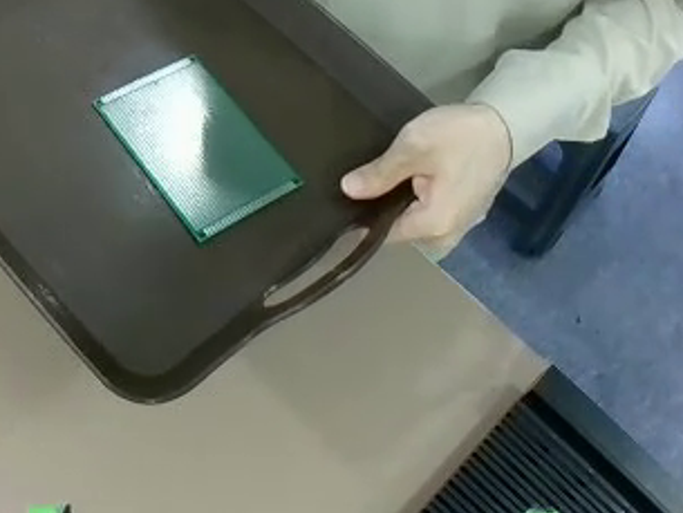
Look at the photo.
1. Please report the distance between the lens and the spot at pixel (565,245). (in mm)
approximately 1816 mm
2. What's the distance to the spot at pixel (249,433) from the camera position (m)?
approximately 0.635 m
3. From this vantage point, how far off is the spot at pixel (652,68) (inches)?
approximately 23.7 in
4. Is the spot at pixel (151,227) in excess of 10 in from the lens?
yes
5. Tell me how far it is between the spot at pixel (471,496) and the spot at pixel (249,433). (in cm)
approximately 18.7 cm
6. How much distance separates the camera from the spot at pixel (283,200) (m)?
approximately 0.560 m
